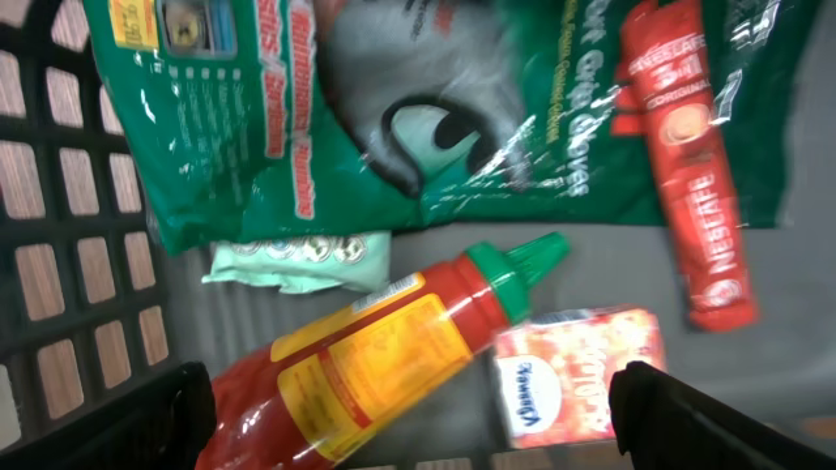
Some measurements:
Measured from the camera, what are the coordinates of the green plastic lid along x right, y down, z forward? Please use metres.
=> [0.041, 0.014, 0.180]
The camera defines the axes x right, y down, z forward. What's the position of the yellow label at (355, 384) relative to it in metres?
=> [-0.024, 0.058, 0.164]
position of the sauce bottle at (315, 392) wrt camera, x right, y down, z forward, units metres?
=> [-0.040, 0.060, 0.163]
